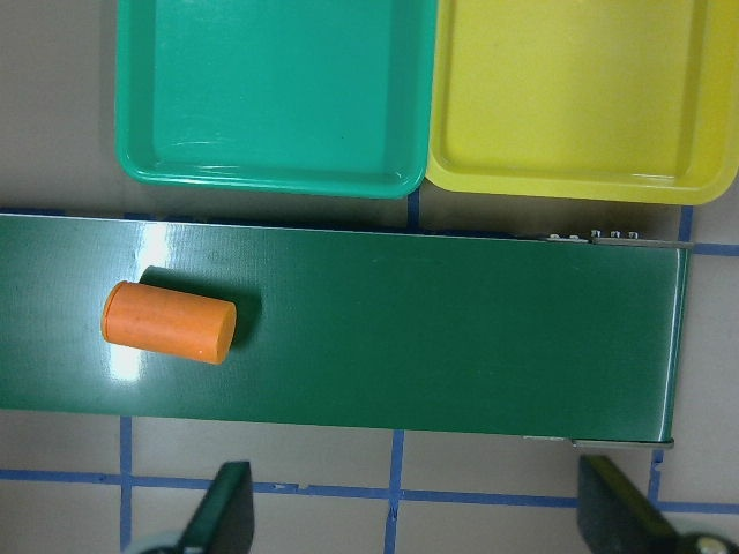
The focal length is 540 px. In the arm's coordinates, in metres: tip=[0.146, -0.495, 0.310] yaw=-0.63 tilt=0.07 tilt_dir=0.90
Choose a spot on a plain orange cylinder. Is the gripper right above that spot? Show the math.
Plain orange cylinder: pixel (144, 316)
Going straight down, the gripper lands at: (388, 339)
Error right in the picture ≈ -0.171 m
Error up in the picture ≈ 0.024 m
Picture right, in the arm's axes = (cos(yaw), sin(yaw)) = (cos(-0.63), sin(-0.63)) = (0.808, -0.589)
Picture up, in the arm's axes = (-sin(yaw), cos(yaw)) = (0.589, 0.808)
Move = error right · picture right + error up · picture up = -0.171 · (0.808, -0.589) + 0.024 · (0.589, 0.808) = (-0.124, 0.120) m
Target = tip + move = (0.146, -0.495) + (-0.124, 0.120) = (0.022, -0.375) m
Length of the move = √((-0.124)² + 0.120²) = 0.173 m
Lined up (within 0.02 m)? 0.173 ≥ 0.02, so no
